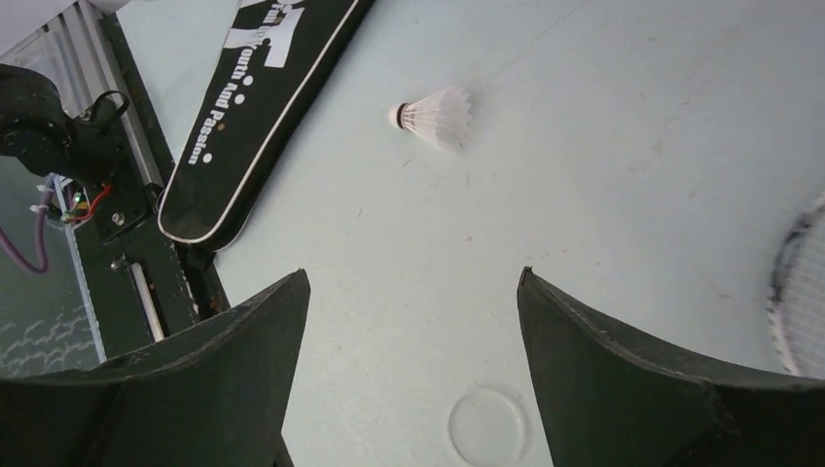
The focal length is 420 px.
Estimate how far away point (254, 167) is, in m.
0.438
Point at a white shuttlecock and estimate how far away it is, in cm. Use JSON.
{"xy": [437, 117], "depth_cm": 39.2}
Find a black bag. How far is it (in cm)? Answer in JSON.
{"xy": [290, 34], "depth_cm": 48.0}
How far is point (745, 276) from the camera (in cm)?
33.5
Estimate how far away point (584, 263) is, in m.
0.367
